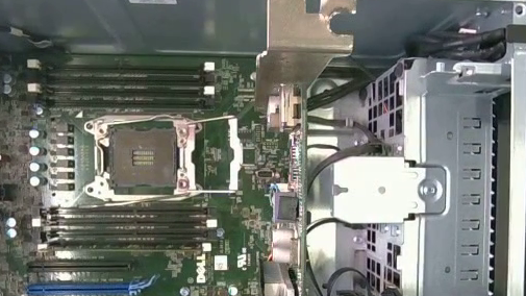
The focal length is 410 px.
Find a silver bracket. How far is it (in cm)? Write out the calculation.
Pixel: (376, 189)
Edges: (333, 190), (444, 190)
Size in pixels = 444 − 333 = 111 px
Real size ≈ 8.3 cm
Depth = focal length × real size ÷ size in pixels = 410 × 8.3 ÷ 111 = 30.7 cm
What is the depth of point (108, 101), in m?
0.361
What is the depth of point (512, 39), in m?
0.236
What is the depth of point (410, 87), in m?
0.299
